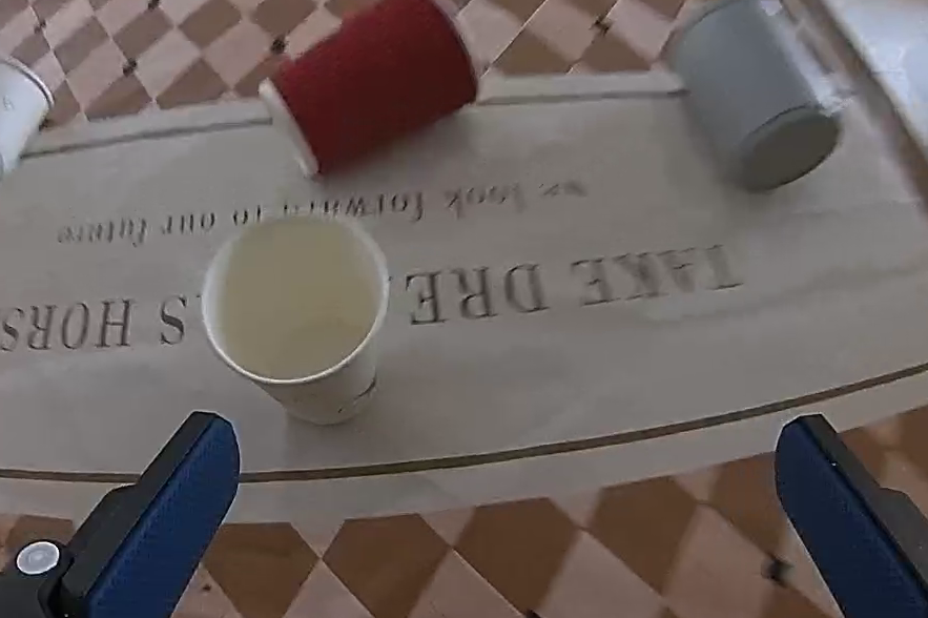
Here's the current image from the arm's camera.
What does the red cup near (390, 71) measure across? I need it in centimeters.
Approx. 7.1cm.
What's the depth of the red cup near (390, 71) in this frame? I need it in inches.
Approx. 13.3in.
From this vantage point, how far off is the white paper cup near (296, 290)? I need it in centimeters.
Approx. 25.5cm.
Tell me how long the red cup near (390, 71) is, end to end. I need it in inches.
Approx. 4.2in.
